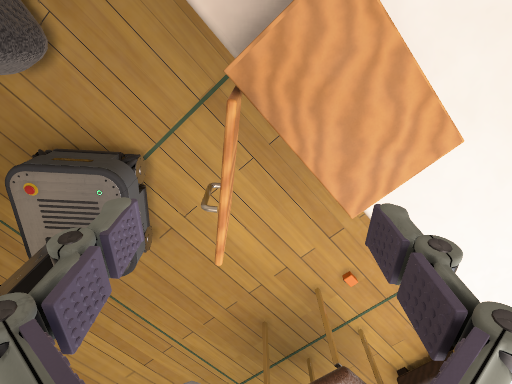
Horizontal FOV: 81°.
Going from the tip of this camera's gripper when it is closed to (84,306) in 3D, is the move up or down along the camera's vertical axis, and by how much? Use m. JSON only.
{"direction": "down", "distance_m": 0.023}

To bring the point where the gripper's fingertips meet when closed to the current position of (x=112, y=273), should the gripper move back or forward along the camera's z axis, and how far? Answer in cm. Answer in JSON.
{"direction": "back", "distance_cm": 2.2}

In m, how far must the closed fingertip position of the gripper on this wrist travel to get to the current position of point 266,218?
1.224

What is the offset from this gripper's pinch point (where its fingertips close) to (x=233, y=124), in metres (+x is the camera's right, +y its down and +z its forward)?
(-0.018, -0.067, 0.095)

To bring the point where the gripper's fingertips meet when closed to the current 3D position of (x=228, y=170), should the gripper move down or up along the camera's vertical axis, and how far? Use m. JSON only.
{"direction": "up", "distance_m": 0.032}

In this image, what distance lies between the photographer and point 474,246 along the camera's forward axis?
532mm

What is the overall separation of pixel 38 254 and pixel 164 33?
2.890 feet

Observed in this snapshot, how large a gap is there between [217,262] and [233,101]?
15.3 centimetres

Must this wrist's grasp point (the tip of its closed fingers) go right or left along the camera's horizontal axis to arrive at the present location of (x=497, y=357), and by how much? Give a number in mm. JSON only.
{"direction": "right", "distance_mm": 60}

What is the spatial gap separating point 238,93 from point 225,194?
0.298 feet

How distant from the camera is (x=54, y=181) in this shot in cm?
100.7

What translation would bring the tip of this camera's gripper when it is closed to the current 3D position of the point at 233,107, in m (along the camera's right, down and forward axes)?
(-0.017, -0.078, 0.089)

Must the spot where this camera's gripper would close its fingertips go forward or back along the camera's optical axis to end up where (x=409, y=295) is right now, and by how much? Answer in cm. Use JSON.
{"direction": "back", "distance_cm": 3.5}

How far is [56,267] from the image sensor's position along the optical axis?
0.094m

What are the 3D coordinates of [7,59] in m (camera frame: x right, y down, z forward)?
(-0.729, -0.389, 0.873)

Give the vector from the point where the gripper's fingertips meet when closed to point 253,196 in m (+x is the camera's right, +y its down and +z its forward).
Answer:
(-0.011, 0.006, 1.171)

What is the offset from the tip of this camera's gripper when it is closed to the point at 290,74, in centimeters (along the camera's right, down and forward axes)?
(3.0, -11.6, 12.1)

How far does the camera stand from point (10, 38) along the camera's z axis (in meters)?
0.847

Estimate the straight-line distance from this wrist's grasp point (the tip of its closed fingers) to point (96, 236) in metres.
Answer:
0.066

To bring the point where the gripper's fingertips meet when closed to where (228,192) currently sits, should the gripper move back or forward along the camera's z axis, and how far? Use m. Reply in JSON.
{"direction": "forward", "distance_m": 0.121}
